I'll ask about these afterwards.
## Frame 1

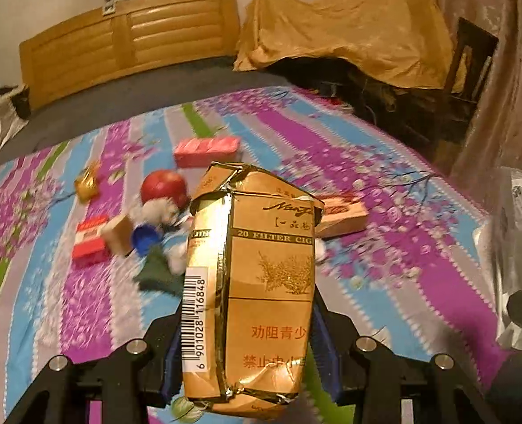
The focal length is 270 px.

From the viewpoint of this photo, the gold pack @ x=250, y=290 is 3.4 inches away.
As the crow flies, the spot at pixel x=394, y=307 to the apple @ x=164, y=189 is 13.8 inches.
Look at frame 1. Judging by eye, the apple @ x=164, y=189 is 15.4 inches from the camera.
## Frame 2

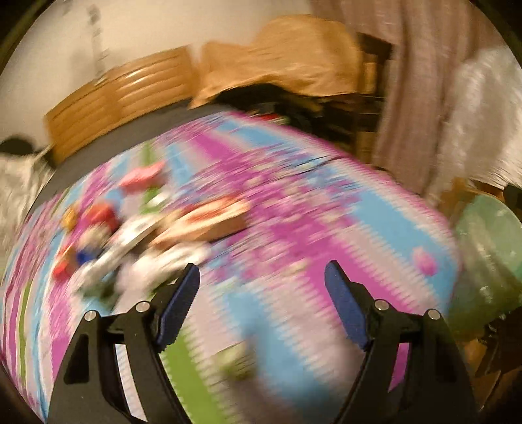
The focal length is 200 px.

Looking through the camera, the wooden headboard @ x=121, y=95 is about 44.5 inches away.
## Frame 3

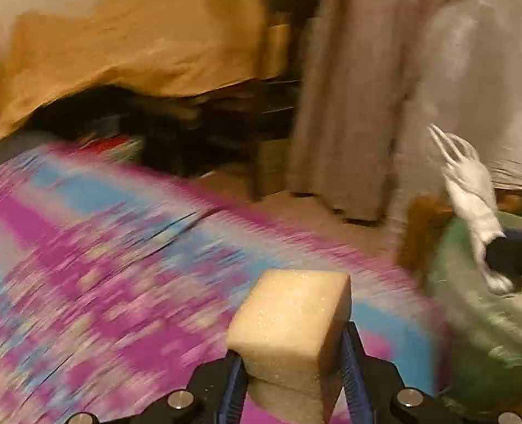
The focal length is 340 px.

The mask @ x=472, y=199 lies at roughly 6.2 inches from the camera.
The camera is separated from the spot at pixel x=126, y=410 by 8.6 inches.
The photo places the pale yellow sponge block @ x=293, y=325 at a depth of 3.5 inches.
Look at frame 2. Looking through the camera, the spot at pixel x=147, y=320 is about 2.5 inches away.
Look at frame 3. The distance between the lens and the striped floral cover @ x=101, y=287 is 13.3 inches.
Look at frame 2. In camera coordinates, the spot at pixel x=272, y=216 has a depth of 11.6 inches.
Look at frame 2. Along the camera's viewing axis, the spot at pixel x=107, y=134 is 44.9 inches out.
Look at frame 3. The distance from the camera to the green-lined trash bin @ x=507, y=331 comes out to 10.6 inches.
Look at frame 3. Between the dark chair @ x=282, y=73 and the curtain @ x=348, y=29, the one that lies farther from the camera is the dark chair.
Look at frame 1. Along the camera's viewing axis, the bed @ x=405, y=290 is 11.2 inches out.
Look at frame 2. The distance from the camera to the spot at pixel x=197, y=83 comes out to 48.9 inches.
